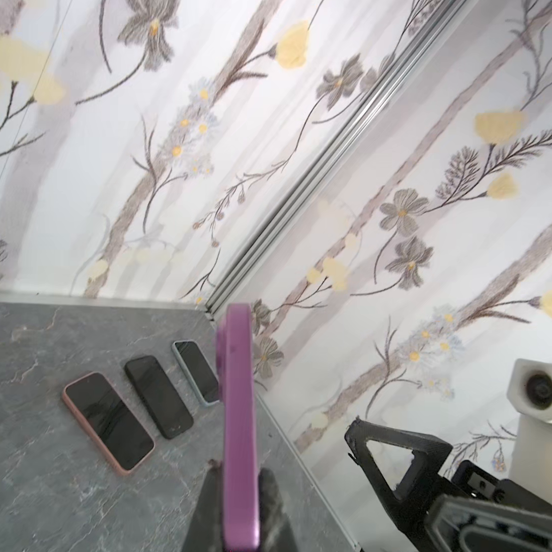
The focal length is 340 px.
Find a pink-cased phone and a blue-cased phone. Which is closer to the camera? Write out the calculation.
Pink-cased phone: at (108, 420), depth ~ 50.0 cm
Blue-cased phone: at (196, 371), depth ~ 71.9 cm
Compare the depths: 50.0 < 71.9
Closer: pink-cased phone
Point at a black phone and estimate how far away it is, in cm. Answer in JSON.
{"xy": [158, 396], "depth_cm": 59.8}
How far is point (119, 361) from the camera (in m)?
0.609
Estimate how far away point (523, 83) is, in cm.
65.0
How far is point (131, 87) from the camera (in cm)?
48.6
